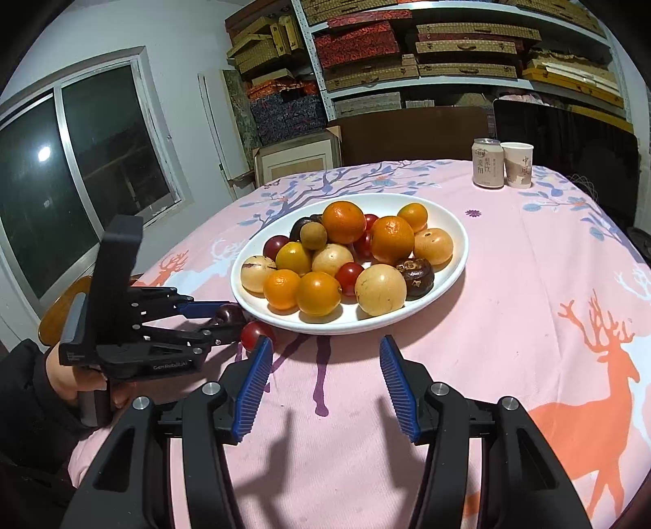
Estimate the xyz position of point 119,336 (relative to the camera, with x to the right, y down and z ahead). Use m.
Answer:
(-0.148, 0.042, 0.129)

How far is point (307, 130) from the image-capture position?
4.689 ft

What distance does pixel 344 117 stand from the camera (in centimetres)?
121.0

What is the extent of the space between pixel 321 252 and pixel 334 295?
58 mm

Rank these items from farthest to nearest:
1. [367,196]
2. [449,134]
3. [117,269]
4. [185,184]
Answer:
[185,184] > [449,134] > [367,196] > [117,269]

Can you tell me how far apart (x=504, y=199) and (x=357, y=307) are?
13.35 inches

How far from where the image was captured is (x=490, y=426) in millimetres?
61

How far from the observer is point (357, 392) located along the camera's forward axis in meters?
0.159

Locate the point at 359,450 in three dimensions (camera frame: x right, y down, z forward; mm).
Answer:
(19, 103, 123)

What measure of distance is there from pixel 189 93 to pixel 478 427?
5.900 feet

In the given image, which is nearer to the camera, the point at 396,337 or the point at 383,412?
the point at 383,412

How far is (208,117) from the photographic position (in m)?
1.232

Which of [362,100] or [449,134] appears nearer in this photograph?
[449,134]

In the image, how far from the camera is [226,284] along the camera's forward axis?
0.315 m

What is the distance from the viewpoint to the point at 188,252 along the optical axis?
42.7 cm

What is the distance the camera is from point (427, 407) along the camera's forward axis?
7.1cm

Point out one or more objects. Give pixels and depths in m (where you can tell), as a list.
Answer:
- pink cloth [528,264]: 0.202 m
- plate [444,276]

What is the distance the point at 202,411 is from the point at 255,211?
52.8 cm
